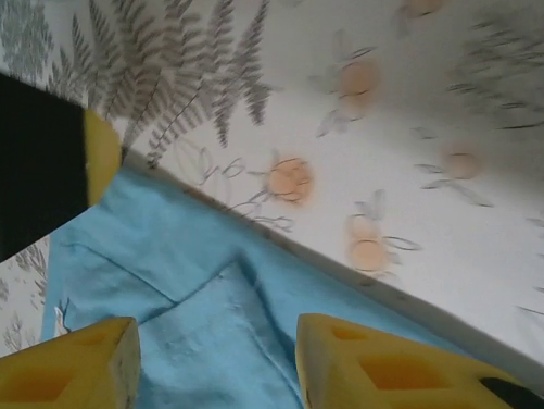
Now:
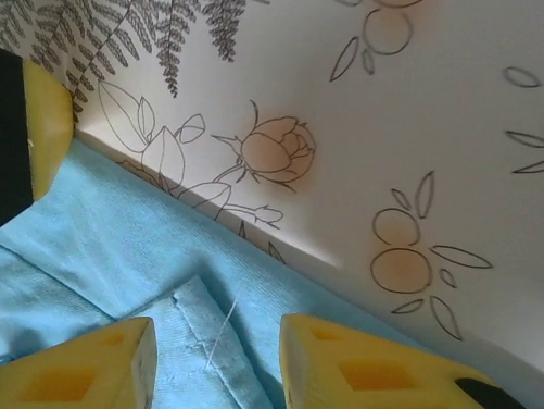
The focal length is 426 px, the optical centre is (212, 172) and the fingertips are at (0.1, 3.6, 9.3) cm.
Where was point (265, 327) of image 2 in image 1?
[280, 297]
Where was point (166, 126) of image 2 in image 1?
[218, 166]
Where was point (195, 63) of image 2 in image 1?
[239, 126]
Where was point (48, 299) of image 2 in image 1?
[129, 289]
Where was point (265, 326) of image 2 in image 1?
[280, 296]
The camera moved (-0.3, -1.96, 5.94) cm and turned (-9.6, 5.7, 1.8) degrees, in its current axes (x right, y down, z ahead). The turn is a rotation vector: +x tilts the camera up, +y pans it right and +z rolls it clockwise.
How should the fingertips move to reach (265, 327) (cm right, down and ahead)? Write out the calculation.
Match in image 1: (280, 297)
Lens distortion: small
Corrected for the turn = (280, 297) rotated by (9.6, -5.7, -1.8) degrees = (238, 220)
Shift in y = 220 - 327 = -107 px
Pixels from centre = 220 - 172 = 48 px
Depth = (focal length * move down - pixels from centre * move ahead) / shift = (426 * (-1.96) - 48 * 5.94) / (-107) = (-834.96 - 285.12) / (-107) = -1120.08 / (-107) = 10.5 cm
Right of the camera = (x - centre x) * depth / focal length = (265 - 212) * 10.5 / 426 = 1.3 cm
Down from the camera = (y - centre y) * depth / focal length = (327 - 172) * 10.5 / 426 = 3.8 cm
From the fingertips = (right, down, depth) - fingertips = (1.3, 3.8, 10.5) - (0.1, 3.6, 9.3) = (1.2, 0.2, 1.2) cm
If I closed now, would that point be between the fingertips? maybe
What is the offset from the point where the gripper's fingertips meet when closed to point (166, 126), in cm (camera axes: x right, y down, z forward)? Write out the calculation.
Match in image 1: (218, 166)
Lens distortion: small
Corrected for the turn = (218, 166) rotated by (9.6, -5.7, -1.8) degrees = (174, 94)
Shift in y = 94 - 126 = -32 px
Pixels from centre = 94 - 172 = -78 px
Depth = (focal length * move down - pixels from centre * move ahead) / shift = (426 * (-1.96) - (-78) * 5.94) / (-32) = (-834.96 - (-463.32)) / (-32) = -371.64 / (-32) = 11.6 cm
Right of the camera = (x - centre x) * depth / focal length = (166 - 212) * 11.6 / 426 = -1.3 cm
Down from the camera = (y - centre y) * depth / focal length = (126 - 172) * 11.6 / 426 = -1.3 cm
From the fingertips = (right, down, depth) - fingertips = (-1.3, -1.3, 11.6) - (0.1, 3.6, 9.3) = (-1.4, -4.9, 2.3) cm
If I closed now, would that point be between the fingertips? no
